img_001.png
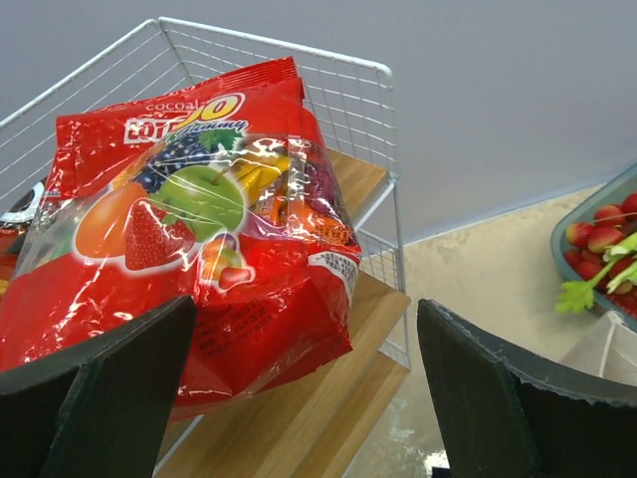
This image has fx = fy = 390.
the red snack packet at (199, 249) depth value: 6 inches
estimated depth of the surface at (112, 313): 5 inches
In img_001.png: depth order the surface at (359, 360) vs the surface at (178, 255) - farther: the surface at (359, 360)
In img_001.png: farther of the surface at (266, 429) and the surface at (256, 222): the surface at (266, 429)
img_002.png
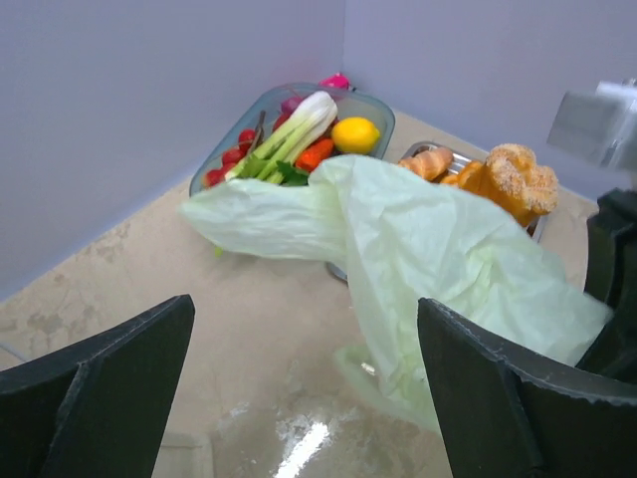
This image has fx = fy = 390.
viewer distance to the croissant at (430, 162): 25 inches
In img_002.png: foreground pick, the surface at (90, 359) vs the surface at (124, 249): the surface at (90, 359)
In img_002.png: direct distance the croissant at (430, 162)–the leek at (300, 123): 9 inches
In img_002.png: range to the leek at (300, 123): 24 inches
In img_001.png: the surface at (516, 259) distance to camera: 25 inches
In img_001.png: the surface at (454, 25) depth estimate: 16 inches
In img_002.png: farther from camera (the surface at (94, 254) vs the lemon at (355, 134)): the lemon at (355, 134)
